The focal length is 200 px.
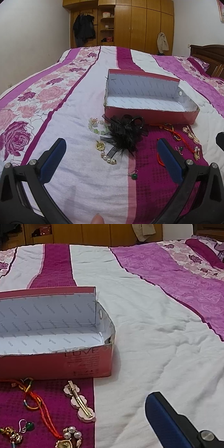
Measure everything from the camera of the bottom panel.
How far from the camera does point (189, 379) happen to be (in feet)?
0.825

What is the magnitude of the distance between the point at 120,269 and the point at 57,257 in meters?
0.430

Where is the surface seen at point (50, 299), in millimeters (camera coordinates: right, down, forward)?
(-112, -68, 351)

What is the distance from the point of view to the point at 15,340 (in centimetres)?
32.9

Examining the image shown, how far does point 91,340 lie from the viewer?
0.344m

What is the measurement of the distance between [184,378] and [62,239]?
2.588 meters

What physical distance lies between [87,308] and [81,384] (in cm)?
17.2

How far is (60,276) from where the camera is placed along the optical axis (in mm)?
830

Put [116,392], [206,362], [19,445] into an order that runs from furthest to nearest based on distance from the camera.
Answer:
1. [206,362]
2. [116,392]
3. [19,445]

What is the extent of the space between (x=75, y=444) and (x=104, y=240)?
105.59 inches

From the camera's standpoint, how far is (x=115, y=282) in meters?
0.701

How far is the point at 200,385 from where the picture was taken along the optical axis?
238 mm

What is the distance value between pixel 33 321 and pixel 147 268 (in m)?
0.843

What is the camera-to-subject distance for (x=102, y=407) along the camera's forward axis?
0.700 ft

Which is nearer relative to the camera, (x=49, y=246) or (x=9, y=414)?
(x=9, y=414)

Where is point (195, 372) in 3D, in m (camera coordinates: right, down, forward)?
(0.123, 0.050, 0.264)

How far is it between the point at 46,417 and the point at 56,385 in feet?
0.179

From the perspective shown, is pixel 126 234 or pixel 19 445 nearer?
pixel 19 445

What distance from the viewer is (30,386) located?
21.9 cm

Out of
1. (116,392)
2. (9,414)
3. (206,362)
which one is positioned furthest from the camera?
(206,362)

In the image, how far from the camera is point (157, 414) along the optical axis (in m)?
0.096

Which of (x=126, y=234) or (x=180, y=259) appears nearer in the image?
(x=180, y=259)

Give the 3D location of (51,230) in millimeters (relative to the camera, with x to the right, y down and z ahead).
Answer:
(-769, -1497, 2396)
